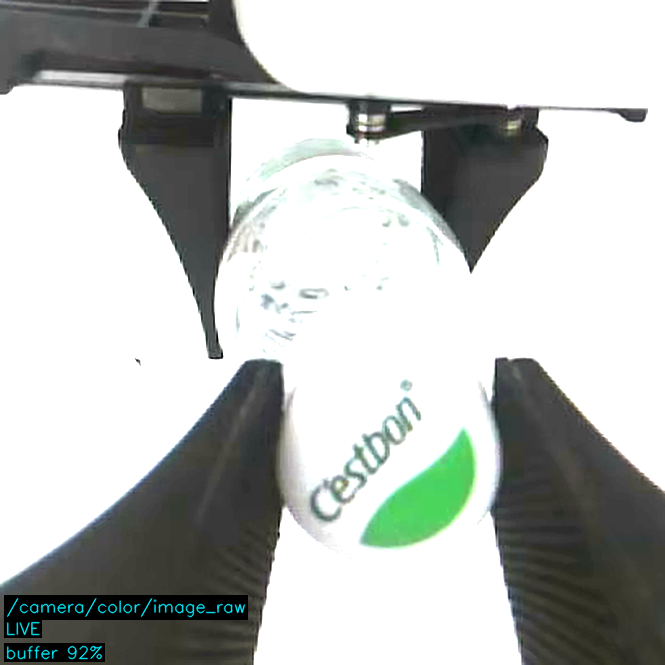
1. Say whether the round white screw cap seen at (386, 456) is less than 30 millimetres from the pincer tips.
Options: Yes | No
Yes
